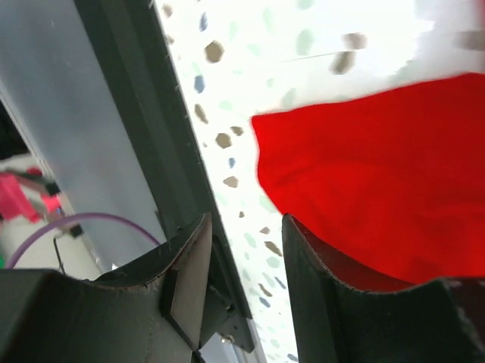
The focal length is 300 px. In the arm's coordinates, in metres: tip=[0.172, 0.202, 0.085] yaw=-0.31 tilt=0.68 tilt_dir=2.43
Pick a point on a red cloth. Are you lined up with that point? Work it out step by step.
Red cloth: at (380, 172)
Going straight down, the gripper lands at: (316, 158)
Error right in the image ≈ 0.041 m
Error up in the image ≈ 0.005 m (measured parallel to the ground, though from here the point appears below the landing spot)
Image right, in the arm's axes = (cos(yaw), sin(yaw)) = (cos(-0.31), sin(-0.31)) = (0.952, -0.305)
Image up, in the arm's axes = (-sin(yaw), cos(yaw)) = (0.305, 0.952)
Move = error right × image right + error up × image up = 0.041 × (0.952, -0.305) + 0.005 × (0.305, 0.952) = (0.041, -0.008) m
Target = tip + move = (0.172, 0.202) + (0.041, -0.008) = (0.213, 0.194) m
Length of the move = √(0.041² + (-0.008)²) = 0.042 m
Lined up (within 0.02 m)? 0.042 ≥ 0.02, so no
